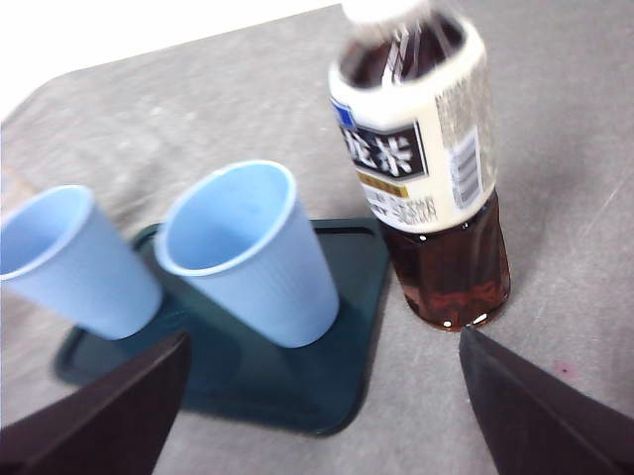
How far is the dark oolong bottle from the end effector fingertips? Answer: The separation between the fingertips and the dark oolong bottle measures 0.08 metres.
